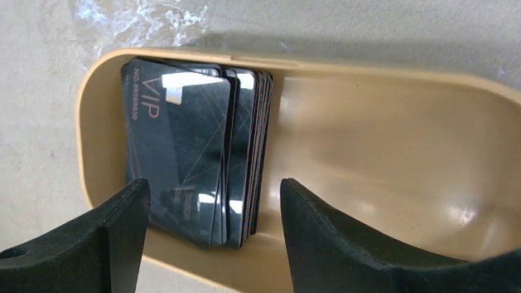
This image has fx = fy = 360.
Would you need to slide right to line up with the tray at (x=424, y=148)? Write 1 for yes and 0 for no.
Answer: 1
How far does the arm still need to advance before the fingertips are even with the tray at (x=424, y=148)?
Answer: It's 0.3 inches.
